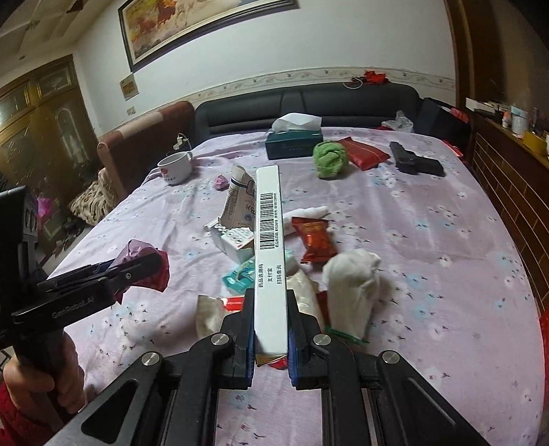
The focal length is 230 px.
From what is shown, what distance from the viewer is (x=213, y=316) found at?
0.19 meters

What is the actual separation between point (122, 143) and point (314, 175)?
1545 millimetres

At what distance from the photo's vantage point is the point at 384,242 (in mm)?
280

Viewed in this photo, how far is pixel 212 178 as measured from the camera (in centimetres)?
53.5

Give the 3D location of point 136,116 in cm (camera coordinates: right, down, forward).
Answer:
(-168.0, -134.8, 218.5)

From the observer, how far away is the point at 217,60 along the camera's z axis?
1.59 m

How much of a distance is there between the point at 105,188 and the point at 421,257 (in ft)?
6.47

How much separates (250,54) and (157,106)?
48.36 inches

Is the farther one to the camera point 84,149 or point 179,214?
point 84,149

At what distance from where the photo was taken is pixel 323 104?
136.5cm

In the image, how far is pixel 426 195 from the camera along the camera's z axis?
0.35m

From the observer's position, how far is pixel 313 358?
2.80 inches

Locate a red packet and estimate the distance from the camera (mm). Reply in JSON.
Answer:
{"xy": [315, 240], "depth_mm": 263}

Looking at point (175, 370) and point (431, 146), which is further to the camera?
point (431, 146)

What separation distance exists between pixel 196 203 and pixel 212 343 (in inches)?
15.95

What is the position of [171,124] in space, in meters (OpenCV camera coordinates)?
(-0.888, -0.872, 1.695)

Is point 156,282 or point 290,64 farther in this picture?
point 290,64

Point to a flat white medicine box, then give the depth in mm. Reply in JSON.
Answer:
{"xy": [269, 248], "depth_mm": 112}

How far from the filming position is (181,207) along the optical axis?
1.428 feet
